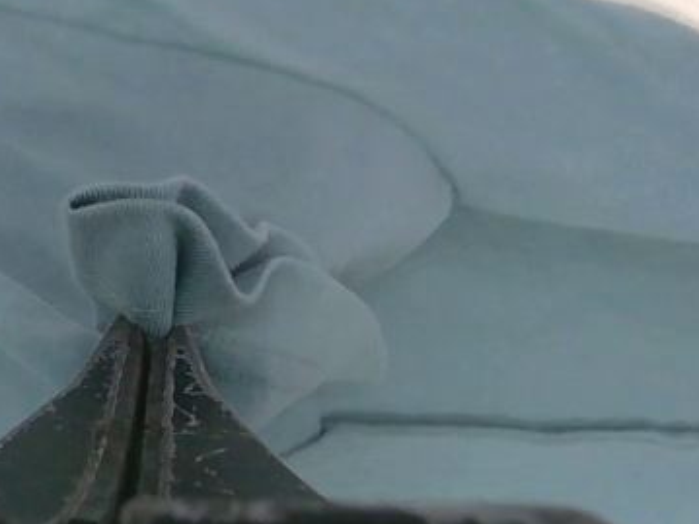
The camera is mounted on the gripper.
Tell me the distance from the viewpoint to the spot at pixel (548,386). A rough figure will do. about 41 centimetres
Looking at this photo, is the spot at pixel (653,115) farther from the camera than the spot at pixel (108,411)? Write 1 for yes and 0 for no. 1
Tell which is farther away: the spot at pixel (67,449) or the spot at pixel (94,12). the spot at pixel (94,12)
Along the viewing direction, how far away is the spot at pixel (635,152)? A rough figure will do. about 39 centimetres
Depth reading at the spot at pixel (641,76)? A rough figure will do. about 39 centimetres
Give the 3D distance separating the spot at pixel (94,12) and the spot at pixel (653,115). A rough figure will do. about 25 centimetres
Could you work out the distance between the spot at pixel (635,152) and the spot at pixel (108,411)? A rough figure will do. about 34 centimetres
